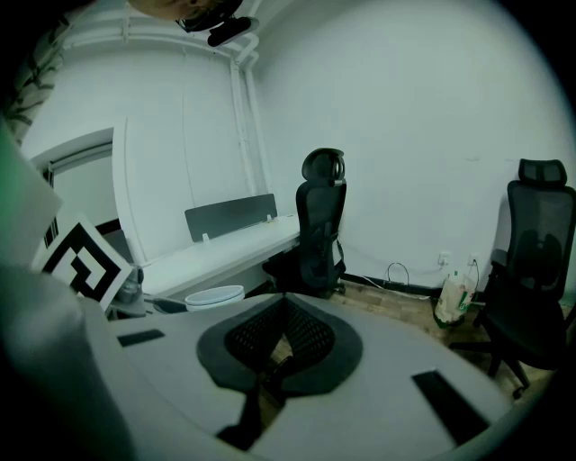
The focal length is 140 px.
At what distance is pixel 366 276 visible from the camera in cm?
114.5

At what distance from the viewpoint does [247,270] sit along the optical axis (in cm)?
130.7

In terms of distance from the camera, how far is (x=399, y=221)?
2.769ft

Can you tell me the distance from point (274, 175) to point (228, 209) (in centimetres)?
66.1

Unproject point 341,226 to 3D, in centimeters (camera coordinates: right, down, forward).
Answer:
(50.7, -1.3, 117.3)

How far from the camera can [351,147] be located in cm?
90.6

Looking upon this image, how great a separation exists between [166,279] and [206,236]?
1.779 ft

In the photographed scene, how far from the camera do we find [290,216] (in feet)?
4.218

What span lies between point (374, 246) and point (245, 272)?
1219mm

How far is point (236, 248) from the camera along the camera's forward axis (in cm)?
64.2

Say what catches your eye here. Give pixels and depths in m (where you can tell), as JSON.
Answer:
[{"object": "black office chair", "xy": [321, 225], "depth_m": 0.827}, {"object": "plastic bag", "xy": [454, 298]}]

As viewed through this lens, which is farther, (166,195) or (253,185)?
(253,185)

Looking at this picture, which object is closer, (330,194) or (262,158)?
(330,194)

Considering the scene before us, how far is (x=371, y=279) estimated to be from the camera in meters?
1.115

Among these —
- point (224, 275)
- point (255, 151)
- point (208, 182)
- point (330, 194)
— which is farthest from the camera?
point (255, 151)

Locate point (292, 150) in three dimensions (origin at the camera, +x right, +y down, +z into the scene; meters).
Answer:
(0.074, -0.745, 1.210)

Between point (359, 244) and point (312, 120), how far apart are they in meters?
1.176

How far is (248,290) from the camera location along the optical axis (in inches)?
51.59
